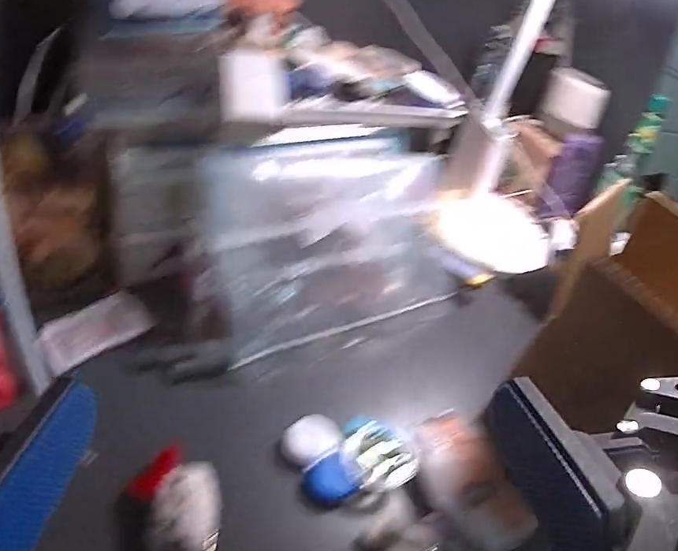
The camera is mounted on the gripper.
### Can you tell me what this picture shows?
A blurry view of a cluttered dark work surface with small colourful objects in front, a clear plastic-looking bin or bag behind them, a bright lamp and a brown cardboard box at the right.

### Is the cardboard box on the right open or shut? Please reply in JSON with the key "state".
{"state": "open"}

### Tell me the distance from the camera to the point at <173, 512>. In millimeters, please. Answer in a sentence.
The point at <173, 512> has a depth from the camera of 223 millimetres.

### Is the point at <650, 307> more than 500 millimetres from where the picture was taken?
nope

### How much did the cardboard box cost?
Can't tell from the photo.

